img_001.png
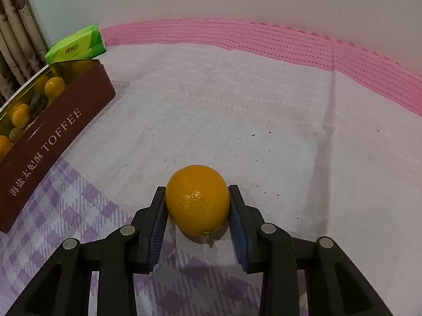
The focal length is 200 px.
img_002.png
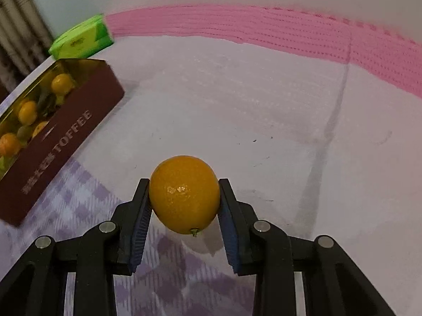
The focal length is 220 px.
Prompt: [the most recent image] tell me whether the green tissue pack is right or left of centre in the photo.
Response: Left.

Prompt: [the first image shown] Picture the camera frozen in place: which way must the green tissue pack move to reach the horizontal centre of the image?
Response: Right.

